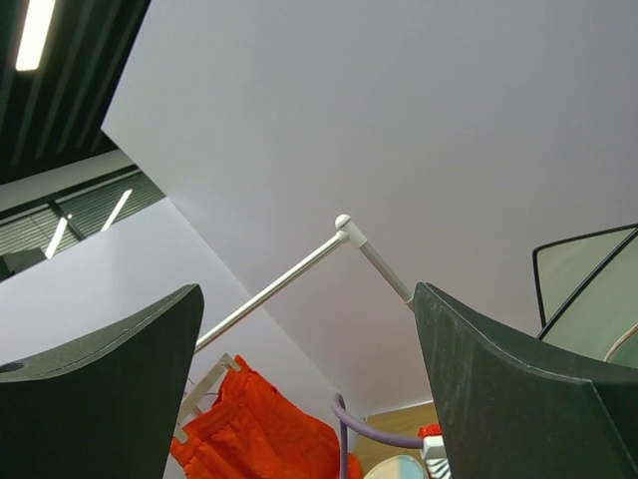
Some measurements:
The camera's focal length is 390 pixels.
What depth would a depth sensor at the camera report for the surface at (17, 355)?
Approximately 31.0 inches.
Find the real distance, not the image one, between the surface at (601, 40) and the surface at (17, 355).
Approximately 46.6 inches.
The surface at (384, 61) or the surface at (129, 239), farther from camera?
The surface at (129, 239).
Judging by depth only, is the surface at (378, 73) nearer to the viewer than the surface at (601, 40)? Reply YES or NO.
NO.
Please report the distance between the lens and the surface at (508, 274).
Approximately 32.1 inches.
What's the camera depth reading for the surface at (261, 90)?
Approximately 34.8 inches.
